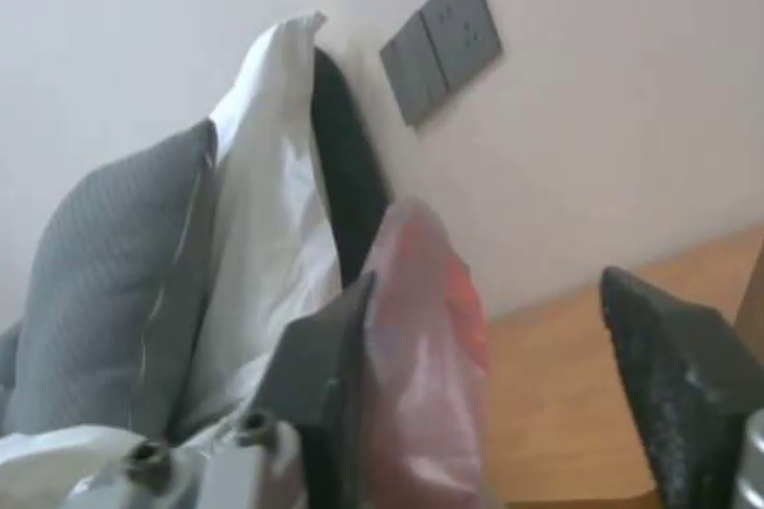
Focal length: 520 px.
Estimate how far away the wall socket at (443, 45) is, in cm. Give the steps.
Actual size ≈ 17.1 cm
Opposite edges: (395, 94), (486, 3)
Size in pixels = √((486 − 395)² + (94 − 3)²) = 129 px
Distance from the camera = focal length × actual size / size in pixels = 520 × 17.1 / 129 = 68.9 cm
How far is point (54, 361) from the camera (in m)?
0.63
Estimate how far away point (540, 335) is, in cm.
58.6
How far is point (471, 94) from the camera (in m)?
0.67
